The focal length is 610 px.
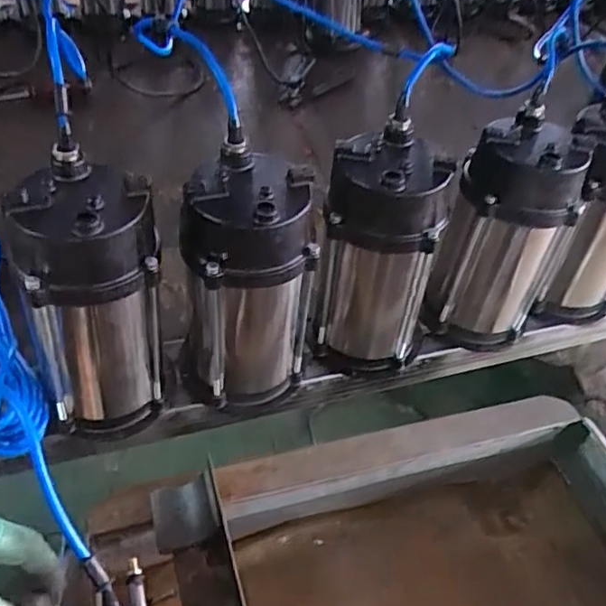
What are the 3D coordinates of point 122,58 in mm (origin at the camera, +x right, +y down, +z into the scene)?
(-349, -473, 1171)

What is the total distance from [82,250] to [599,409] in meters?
1.475

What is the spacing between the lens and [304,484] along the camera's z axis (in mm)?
612

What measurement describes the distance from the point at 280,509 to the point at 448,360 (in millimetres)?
279

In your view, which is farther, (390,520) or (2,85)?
(2,85)

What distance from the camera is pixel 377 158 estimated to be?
57.0cm

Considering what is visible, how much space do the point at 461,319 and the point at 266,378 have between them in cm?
25.9

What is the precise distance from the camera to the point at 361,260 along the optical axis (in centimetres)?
62.4

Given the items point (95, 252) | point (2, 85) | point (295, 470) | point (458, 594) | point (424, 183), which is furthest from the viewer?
point (2, 85)

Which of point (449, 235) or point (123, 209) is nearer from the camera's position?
point (123, 209)

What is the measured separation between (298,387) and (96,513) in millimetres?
241

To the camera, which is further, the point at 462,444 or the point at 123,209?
the point at 462,444

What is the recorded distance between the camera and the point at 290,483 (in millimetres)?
606

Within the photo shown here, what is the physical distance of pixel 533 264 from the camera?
26.59 inches

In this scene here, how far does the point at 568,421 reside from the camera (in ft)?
2.262

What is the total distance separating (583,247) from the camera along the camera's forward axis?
2.445 ft

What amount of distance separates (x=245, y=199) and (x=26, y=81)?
2.315 ft

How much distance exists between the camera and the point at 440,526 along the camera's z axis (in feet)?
2.353

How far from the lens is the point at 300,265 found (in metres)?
0.542

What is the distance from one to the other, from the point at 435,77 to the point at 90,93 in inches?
26.71

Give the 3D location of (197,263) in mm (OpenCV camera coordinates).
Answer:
(-93, -35, 533)

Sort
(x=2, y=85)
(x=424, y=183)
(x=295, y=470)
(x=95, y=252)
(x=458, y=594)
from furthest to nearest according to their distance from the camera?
(x=2, y=85), (x=458, y=594), (x=295, y=470), (x=424, y=183), (x=95, y=252)

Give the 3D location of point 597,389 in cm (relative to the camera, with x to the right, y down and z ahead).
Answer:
(75.5, 22.2, 156.5)
